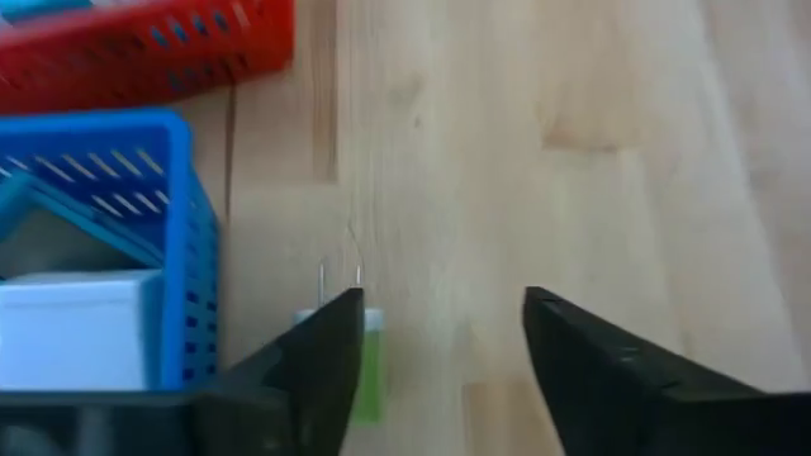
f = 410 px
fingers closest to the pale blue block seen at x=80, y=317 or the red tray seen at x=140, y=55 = pale blue block
